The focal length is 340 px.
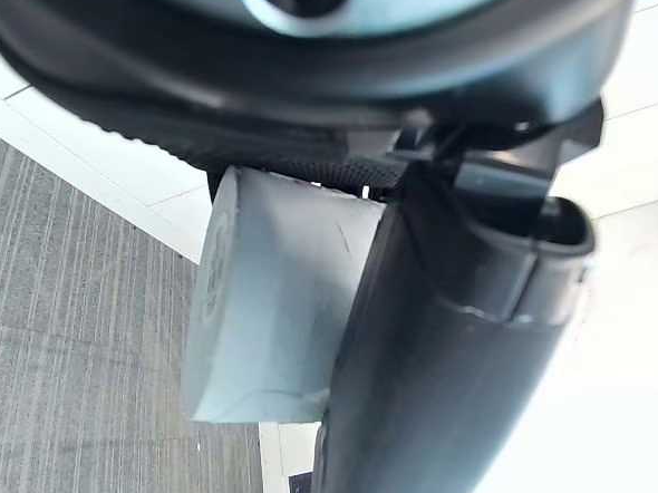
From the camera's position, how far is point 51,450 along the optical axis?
0.759 meters

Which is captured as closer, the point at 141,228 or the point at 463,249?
the point at 463,249

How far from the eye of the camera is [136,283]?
3.823 feet

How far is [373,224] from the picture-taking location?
0.302 ft

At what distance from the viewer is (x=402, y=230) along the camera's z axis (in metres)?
0.058

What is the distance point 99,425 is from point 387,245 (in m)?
1.118

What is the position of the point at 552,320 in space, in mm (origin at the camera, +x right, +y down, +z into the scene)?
(34, 11, 49)

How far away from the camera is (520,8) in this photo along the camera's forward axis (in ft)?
0.130

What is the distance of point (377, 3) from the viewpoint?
42 mm

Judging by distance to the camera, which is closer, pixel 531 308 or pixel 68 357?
pixel 531 308

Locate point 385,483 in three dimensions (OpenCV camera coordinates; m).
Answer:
(0.011, 0.046, 0.063)

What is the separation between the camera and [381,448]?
61 millimetres

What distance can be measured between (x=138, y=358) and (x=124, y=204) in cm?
49.3

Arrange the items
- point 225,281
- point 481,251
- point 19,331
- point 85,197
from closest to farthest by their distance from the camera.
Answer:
point 481,251 → point 225,281 → point 19,331 → point 85,197

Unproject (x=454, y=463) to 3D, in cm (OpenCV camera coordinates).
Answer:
(2.3, 4.0, 5.9)

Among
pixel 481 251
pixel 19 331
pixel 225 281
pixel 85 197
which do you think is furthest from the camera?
pixel 85 197

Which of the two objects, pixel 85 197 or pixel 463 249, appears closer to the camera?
pixel 463 249

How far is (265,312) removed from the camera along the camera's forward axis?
7.7 centimetres

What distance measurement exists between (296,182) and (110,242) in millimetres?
1242

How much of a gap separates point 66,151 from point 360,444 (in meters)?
1.162

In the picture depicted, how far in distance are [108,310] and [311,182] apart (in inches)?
45.50

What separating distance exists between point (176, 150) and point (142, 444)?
3.889 feet

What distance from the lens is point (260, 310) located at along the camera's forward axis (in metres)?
0.077
